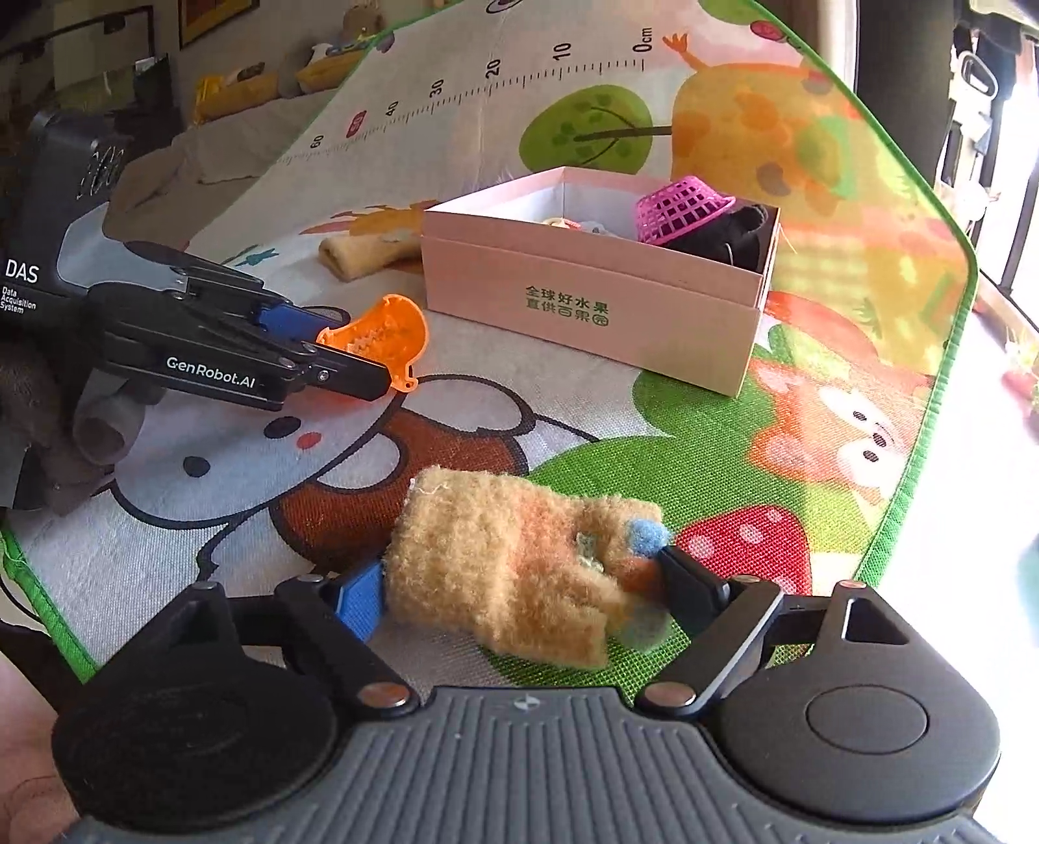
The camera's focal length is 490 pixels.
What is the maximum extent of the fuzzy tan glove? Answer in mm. roughly 72mm
